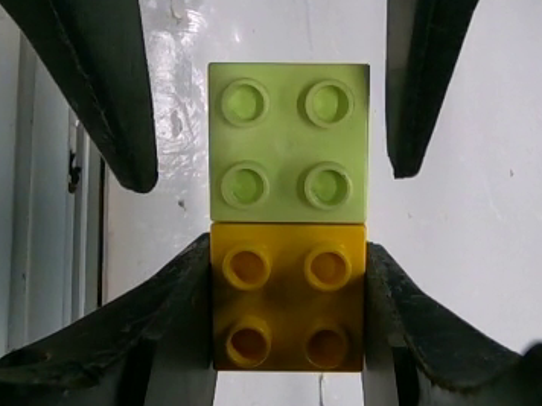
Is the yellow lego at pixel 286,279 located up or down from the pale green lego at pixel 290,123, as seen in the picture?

down

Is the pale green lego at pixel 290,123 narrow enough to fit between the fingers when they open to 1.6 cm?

no

